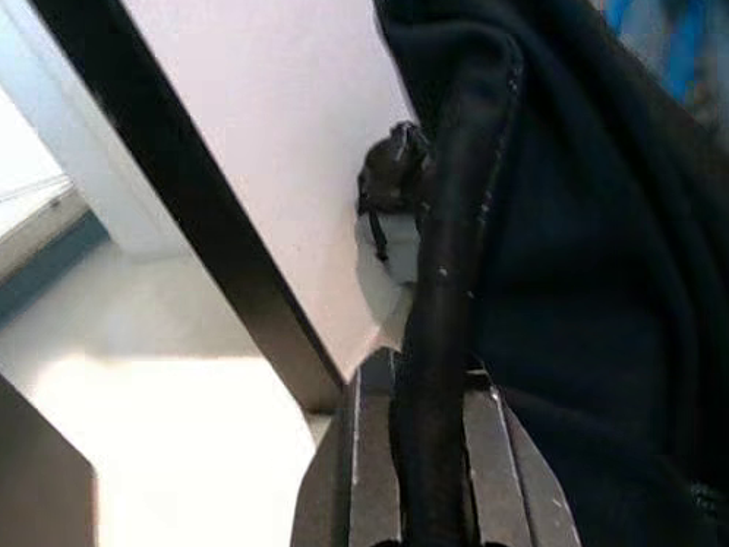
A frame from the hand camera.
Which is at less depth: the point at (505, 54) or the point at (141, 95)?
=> the point at (505, 54)
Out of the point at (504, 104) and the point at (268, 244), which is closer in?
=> the point at (504, 104)
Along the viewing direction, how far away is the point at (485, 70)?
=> 10.1 centimetres
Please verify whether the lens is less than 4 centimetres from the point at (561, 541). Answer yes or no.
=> no
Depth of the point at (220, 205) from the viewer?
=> 99.7 centimetres
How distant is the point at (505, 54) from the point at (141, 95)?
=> 95.2 centimetres
